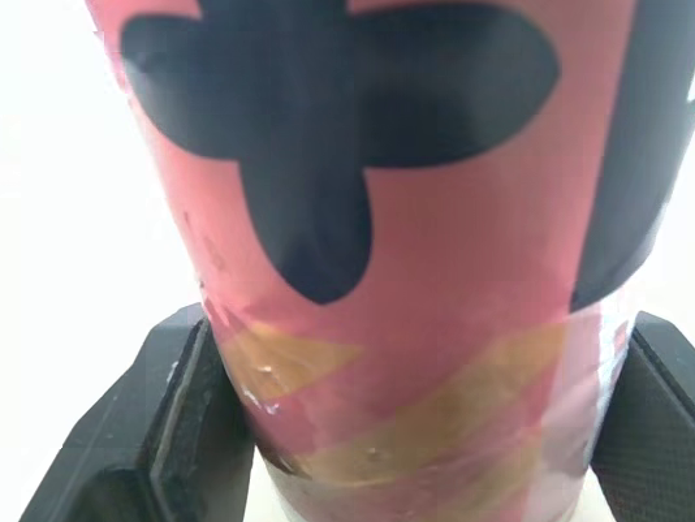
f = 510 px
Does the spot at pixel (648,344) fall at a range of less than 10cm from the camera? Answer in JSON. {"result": true}
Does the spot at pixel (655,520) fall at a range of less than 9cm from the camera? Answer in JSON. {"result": true}
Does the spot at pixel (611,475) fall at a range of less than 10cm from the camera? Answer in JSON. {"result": true}
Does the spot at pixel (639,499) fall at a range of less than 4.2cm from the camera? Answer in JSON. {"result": false}
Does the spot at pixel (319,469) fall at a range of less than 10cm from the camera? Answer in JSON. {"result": true}
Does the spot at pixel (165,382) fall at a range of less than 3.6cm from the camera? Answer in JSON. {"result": false}
